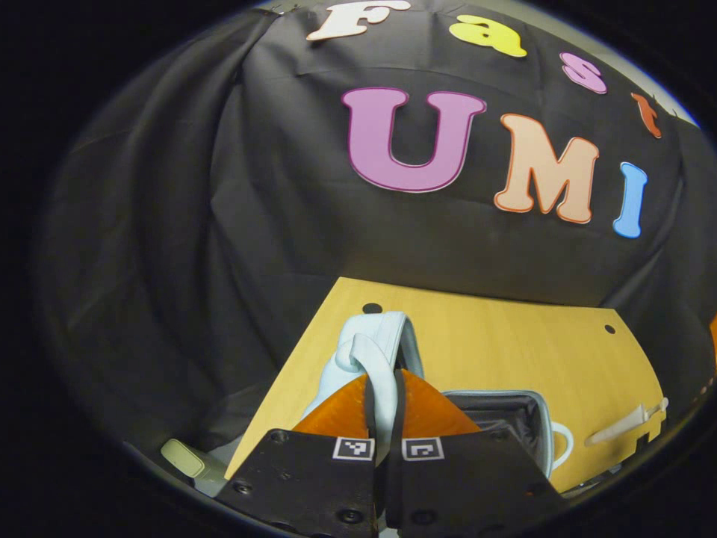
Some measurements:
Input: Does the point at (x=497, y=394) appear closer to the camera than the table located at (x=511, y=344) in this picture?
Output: Yep.
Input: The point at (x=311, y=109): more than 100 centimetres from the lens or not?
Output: Nope.
